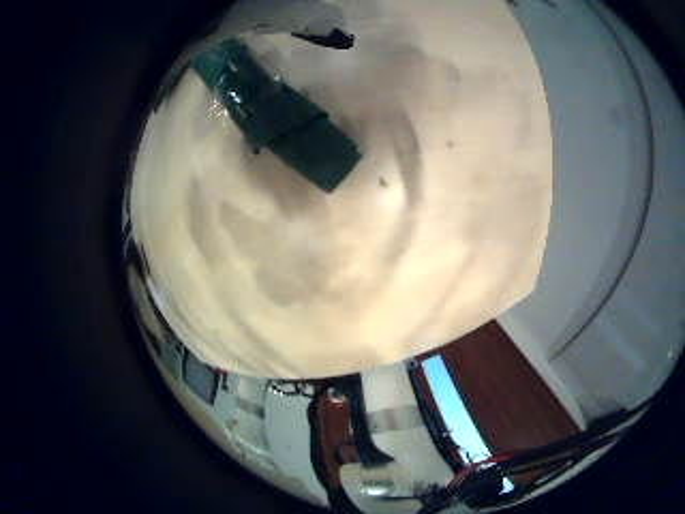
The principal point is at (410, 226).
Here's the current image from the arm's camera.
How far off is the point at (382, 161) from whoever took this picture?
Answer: 0.11 meters
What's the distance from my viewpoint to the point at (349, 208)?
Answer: 0.12 meters
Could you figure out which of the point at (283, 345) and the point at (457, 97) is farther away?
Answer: the point at (283, 345)
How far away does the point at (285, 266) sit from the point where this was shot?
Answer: 0.12 meters
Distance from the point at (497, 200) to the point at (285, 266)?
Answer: 0.22 meters
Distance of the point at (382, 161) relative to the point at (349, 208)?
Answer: 0.04 meters
